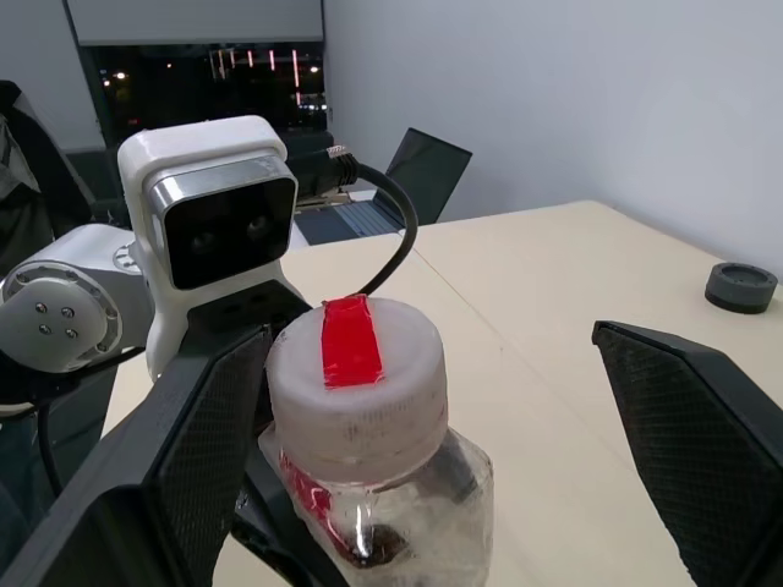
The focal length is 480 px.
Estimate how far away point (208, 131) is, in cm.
13.9
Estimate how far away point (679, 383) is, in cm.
7.5
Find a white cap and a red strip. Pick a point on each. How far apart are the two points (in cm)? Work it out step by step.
White cap: at (360, 433), depth: about 8.8 cm
Red strip: at (349, 345), depth: about 9.9 cm
Difference across the image: about 1.5 cm
Depth difference = 9.9 - 8.8 = 1.1 cm
Distance = sqrt(difference across the image^2 + depth difference^2) = sqrt(1.5^2 + 1.1^2) = 1.9 cm
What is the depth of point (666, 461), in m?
0.078
